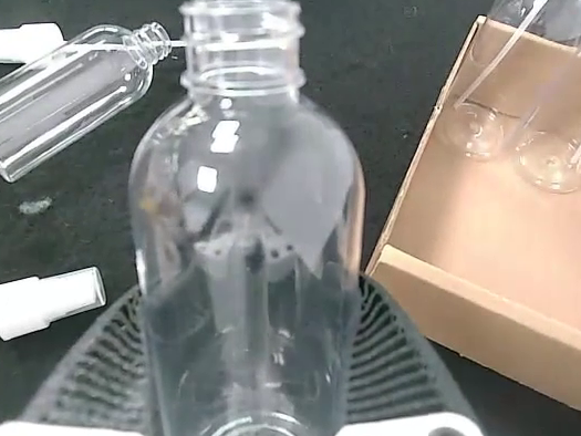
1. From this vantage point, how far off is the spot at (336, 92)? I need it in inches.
11.1 inches.
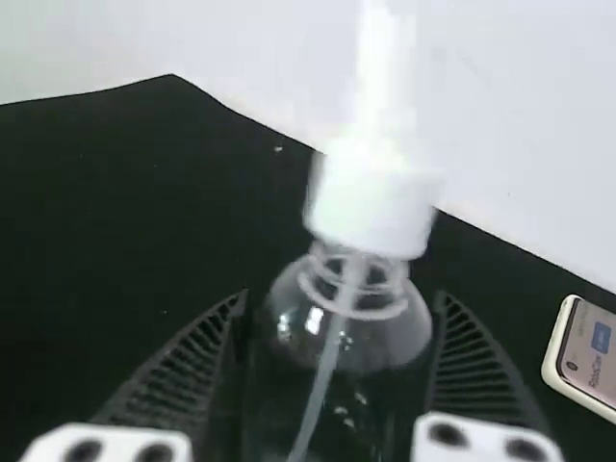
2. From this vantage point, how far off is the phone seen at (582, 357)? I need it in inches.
8.3 inches.
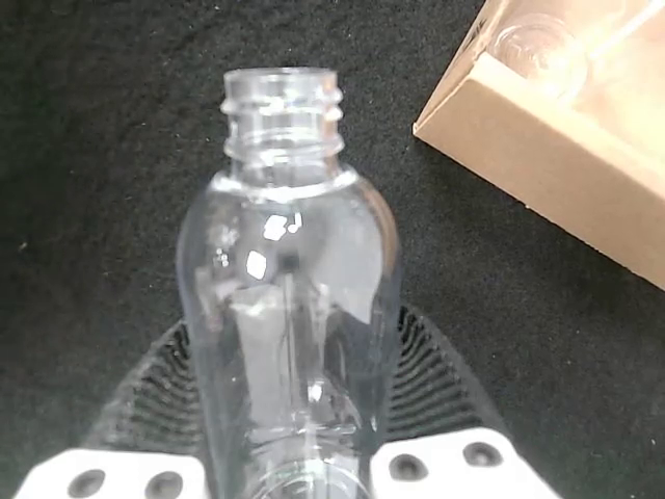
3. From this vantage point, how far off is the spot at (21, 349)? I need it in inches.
6.2 inches.
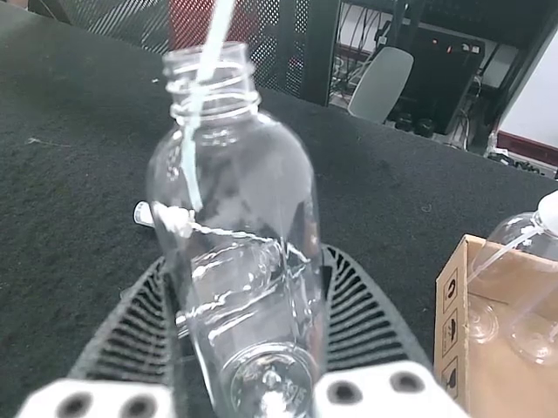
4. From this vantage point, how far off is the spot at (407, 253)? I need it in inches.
12.6 inches.
